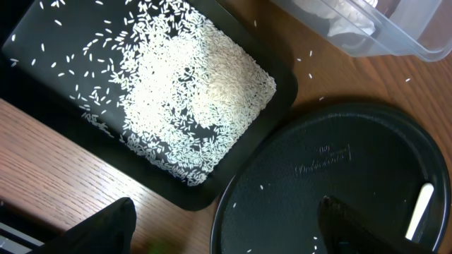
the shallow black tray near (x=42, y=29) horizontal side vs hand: left
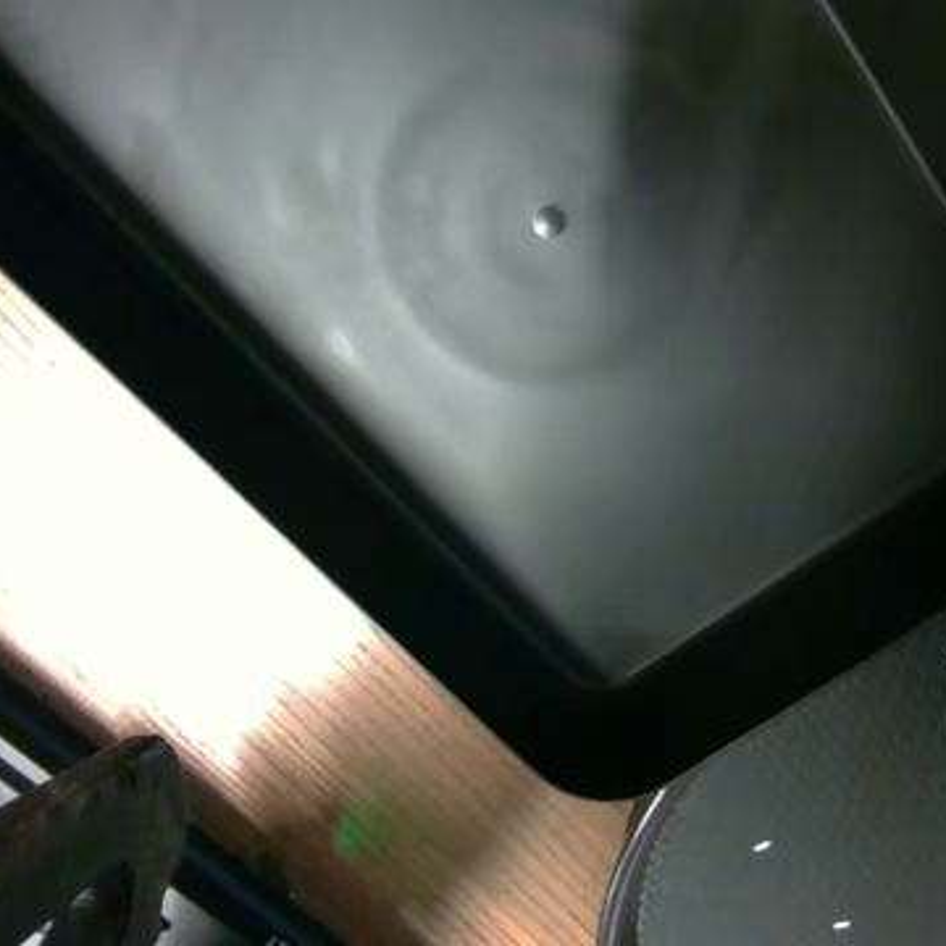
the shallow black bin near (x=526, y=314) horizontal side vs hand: left
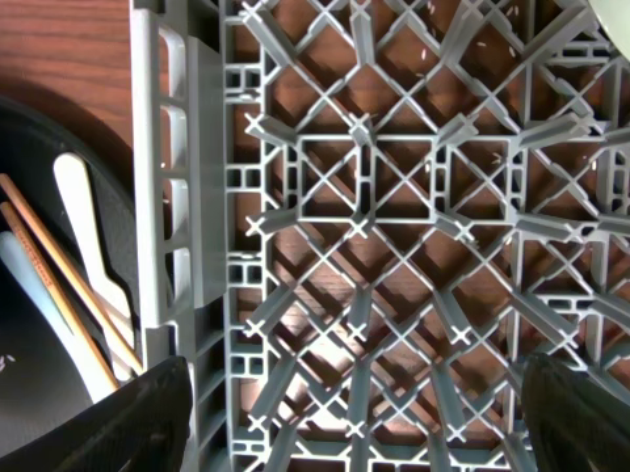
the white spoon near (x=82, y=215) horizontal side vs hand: left
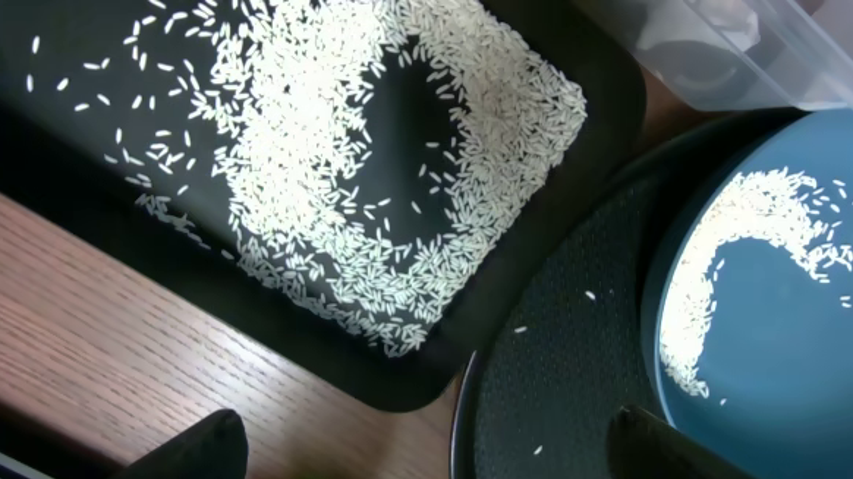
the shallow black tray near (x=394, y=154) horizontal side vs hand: left
